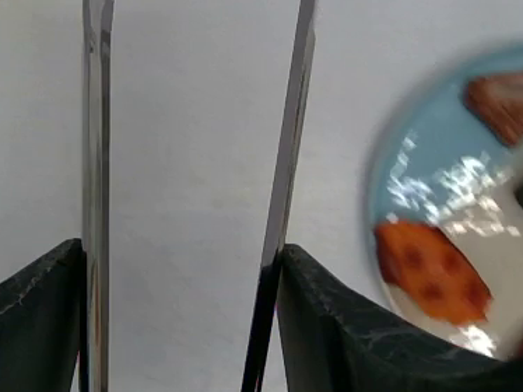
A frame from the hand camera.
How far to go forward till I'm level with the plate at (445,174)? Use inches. 5.1in
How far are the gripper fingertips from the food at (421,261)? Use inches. 7.7in
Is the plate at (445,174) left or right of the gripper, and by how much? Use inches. Right 5.8in
